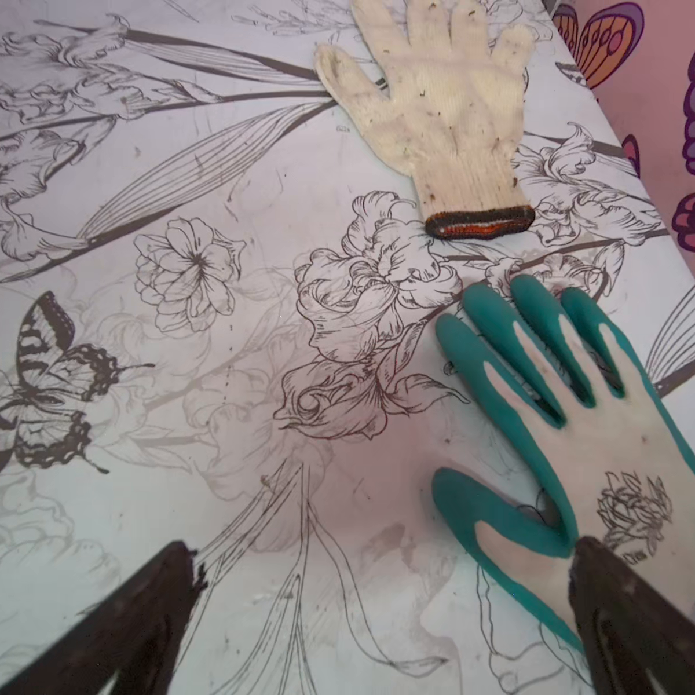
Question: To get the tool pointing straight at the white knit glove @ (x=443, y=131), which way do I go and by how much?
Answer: 3.8 cm right; 8.8 cm up

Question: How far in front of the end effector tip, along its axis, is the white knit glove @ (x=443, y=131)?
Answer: 22.1 cm

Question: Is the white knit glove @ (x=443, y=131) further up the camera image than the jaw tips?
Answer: yes

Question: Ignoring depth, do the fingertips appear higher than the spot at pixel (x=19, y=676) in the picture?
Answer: yes

